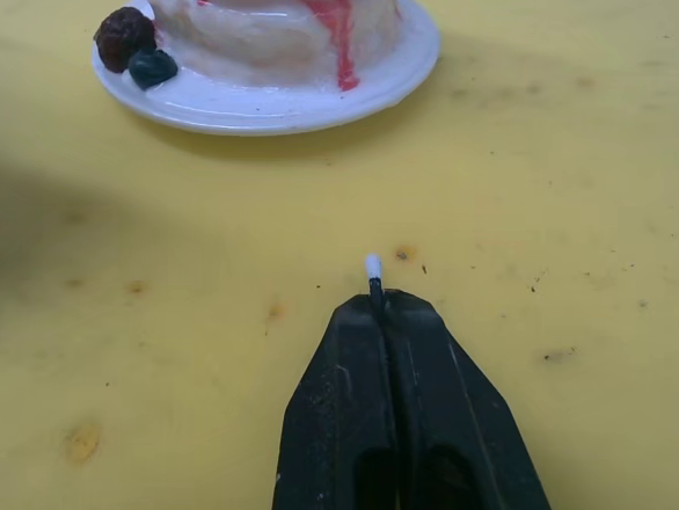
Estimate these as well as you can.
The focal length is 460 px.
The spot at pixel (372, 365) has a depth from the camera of 7.1 cm.
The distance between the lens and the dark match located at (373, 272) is 10.9 cm.
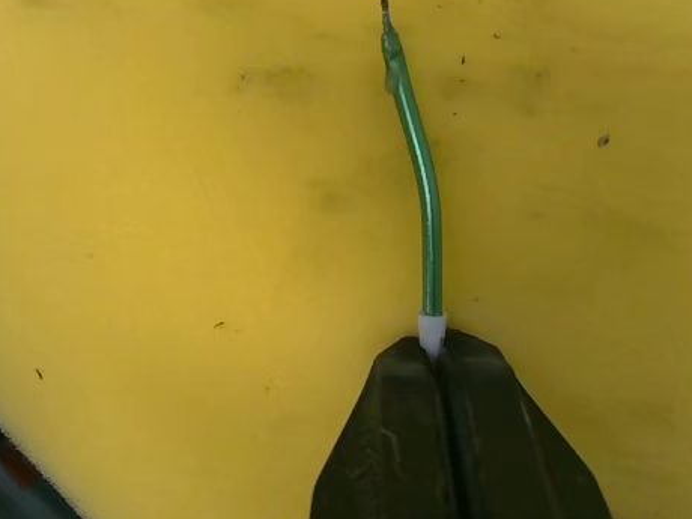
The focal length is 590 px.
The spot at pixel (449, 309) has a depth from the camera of 9.6 cm.
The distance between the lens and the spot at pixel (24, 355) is 10.7 cm.
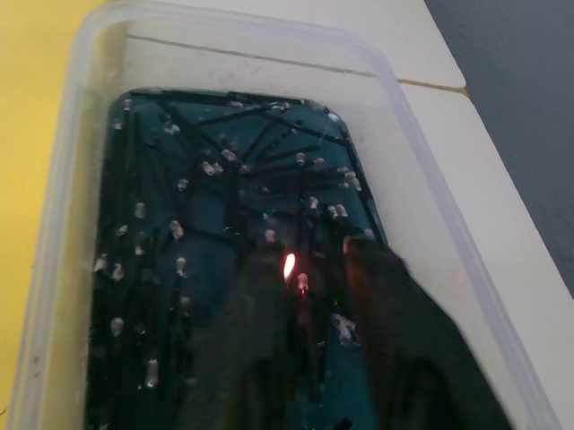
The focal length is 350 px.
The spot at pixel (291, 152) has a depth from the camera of 18.5 cm.
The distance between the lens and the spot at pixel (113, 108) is 16.1 cm.
